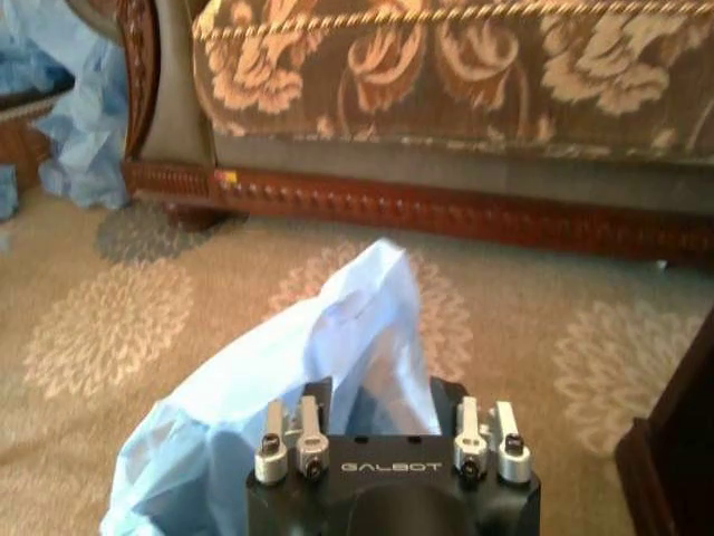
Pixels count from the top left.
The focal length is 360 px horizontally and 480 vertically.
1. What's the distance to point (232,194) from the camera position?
893 mm.
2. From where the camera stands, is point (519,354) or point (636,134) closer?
Point (636,134).
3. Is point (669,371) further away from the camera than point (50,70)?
No.
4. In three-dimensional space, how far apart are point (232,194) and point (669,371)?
962 mm.
